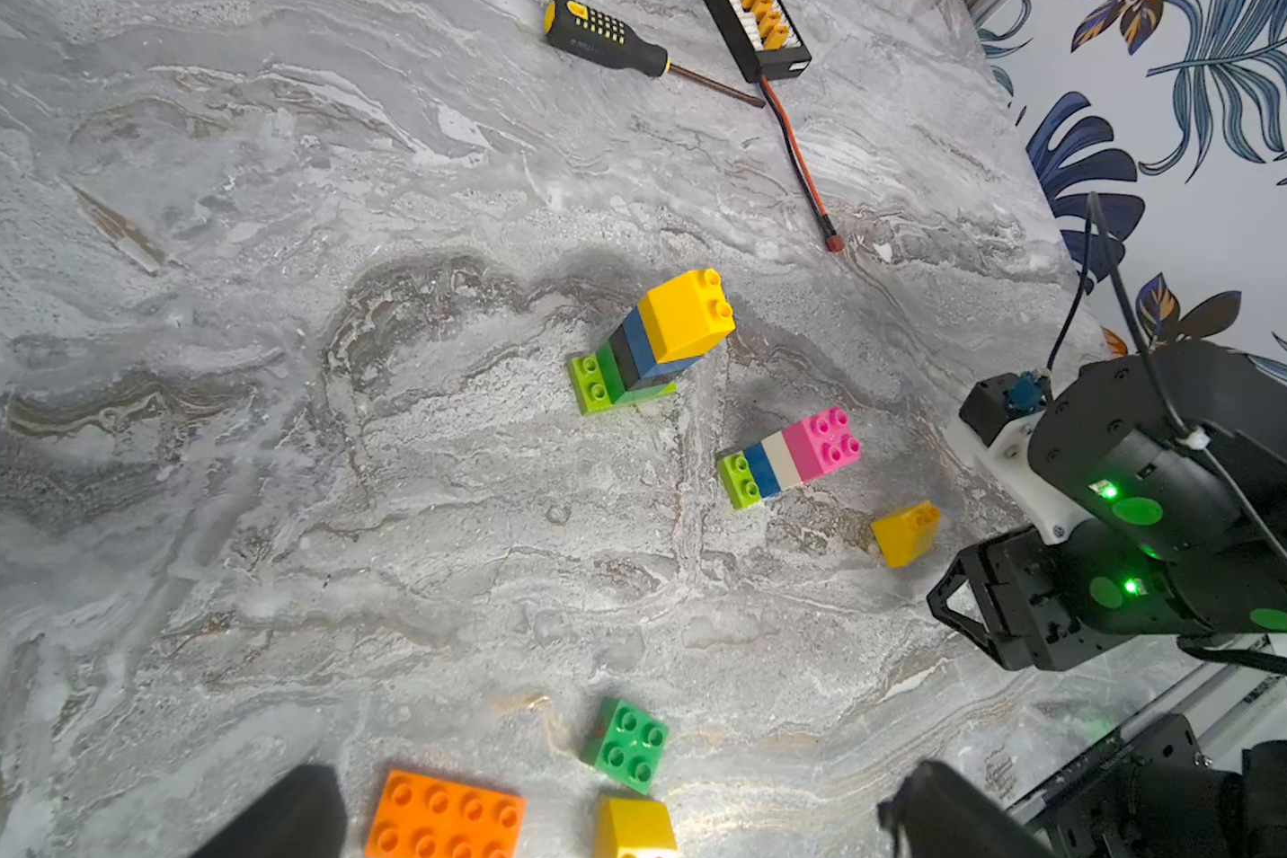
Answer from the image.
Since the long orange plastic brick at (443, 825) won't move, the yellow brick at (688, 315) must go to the left in the image to meet it.
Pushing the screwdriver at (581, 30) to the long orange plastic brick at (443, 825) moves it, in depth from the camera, closer
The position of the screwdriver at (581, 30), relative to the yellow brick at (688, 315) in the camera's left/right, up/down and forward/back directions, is 6.1 cm to the left, 20.8 cm up and 11.9 cm forward.
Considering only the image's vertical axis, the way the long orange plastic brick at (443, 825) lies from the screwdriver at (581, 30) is down.
